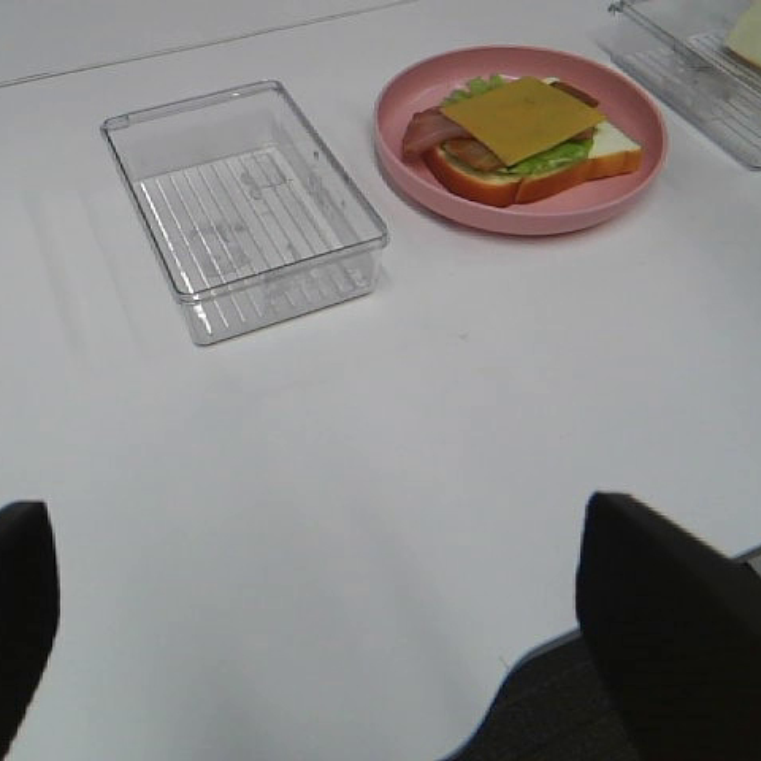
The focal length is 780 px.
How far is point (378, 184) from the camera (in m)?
0.575
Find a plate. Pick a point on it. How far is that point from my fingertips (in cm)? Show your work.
Where the fingertips would meet: pixel (315, 551), depth ≈ 12.1 cm
Plate: pixel (419, 87), depth ≈ 62.7 cm
Forward = object depth − fingertip depth = 62.7 − 12.1 = 50.6 cm
Right of the fingertips ≈ 8.2 cm
Down from the fingertips ≈ -23.8 cm
Straight-line distance = √(forward² + right² + down²) = √(50.6² + 8.2² + (-23.8)²) = 56.5 cm
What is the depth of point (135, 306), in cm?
49.5
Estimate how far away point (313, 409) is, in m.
0.443
